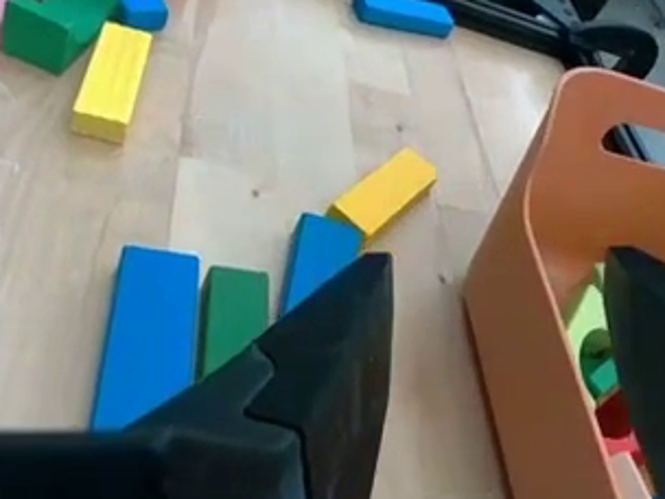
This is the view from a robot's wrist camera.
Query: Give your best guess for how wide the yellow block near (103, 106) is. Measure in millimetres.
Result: Probably around 23 mm.
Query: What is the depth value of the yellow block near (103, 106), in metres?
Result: The yellow block near (103, 106) sits about 0.312 m away.
